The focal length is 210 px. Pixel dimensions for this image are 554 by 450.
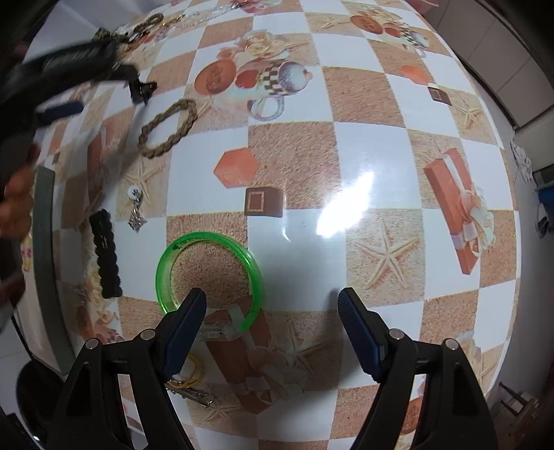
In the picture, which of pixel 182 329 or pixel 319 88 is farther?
pixel 319 88

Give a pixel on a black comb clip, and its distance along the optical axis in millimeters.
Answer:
(105, 252), 151 millimeters

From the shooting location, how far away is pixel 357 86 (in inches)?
5.37

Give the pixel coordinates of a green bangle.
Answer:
(208, 277)

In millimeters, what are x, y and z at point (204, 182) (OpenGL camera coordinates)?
(-48, 39, -146)

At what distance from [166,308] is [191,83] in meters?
0.20

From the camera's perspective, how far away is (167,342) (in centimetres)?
6.7

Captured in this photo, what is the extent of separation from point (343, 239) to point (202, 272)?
0.10 m

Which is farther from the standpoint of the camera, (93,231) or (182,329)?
(93,231)

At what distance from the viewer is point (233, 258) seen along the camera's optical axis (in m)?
0.14

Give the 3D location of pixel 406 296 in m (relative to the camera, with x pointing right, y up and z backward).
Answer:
(0.094, -0.042, -0.123)

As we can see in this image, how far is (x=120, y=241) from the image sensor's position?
0.15 metres

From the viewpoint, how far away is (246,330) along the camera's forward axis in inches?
5.33

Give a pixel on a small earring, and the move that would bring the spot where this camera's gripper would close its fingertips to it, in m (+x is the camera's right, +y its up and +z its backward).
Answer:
(136,207), offset (-0.115, 0.060, -0.024)

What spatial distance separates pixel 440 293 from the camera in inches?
4.66

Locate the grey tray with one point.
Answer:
(44, 262)

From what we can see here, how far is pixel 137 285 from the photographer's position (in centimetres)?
14.8

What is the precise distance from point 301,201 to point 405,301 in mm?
101

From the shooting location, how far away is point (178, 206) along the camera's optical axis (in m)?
0.15

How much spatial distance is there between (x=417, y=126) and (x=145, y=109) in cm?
25.5

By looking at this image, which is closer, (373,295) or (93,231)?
(373,295)
